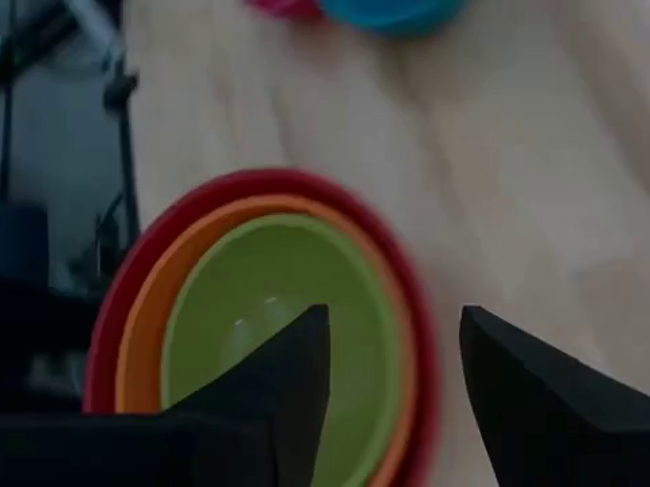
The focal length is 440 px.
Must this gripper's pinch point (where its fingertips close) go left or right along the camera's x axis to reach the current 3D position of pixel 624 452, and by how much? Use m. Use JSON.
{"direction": "right", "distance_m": 0.017}

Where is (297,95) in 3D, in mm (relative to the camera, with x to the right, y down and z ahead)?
(-27, -147, 441)

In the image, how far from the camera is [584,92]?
308 mm

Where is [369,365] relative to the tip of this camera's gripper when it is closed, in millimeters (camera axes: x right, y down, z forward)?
(10, 56, 161)

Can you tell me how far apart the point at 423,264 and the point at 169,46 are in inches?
17.28

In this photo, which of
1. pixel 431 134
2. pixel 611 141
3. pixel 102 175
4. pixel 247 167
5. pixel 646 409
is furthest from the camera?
pixel 102 175

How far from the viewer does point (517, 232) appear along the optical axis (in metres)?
0.308

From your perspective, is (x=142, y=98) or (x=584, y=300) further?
(x=142, y=98)

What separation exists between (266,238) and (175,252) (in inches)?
2.72

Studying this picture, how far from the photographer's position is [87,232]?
1.790 feet

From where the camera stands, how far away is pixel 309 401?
0.081m

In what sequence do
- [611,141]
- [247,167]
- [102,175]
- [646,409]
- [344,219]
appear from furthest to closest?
1. [102,175]
2. [247,167]
3. [611,141]
4. [344,219]
5. [646,409]

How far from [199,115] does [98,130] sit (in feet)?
0.559

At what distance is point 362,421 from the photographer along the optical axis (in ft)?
0.844

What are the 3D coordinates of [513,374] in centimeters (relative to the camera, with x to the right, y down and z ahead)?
(3.3, 2.3, 7.5)

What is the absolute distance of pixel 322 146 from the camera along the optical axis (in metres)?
0.411

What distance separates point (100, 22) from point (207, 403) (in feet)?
2.047

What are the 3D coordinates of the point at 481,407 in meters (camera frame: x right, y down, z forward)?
(0.033, 0.035, 0.091)

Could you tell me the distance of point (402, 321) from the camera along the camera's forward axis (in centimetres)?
22.8

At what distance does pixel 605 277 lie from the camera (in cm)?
27.4

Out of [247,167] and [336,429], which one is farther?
[247,167]

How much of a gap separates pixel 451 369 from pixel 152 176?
393mm

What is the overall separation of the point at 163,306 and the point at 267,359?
0.279 meters

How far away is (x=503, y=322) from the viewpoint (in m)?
0.094

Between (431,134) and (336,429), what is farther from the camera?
(431,134)

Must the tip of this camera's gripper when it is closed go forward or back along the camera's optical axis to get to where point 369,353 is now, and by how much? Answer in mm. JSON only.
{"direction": "forward", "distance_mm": 163}

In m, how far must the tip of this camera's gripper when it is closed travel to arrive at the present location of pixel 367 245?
0.145
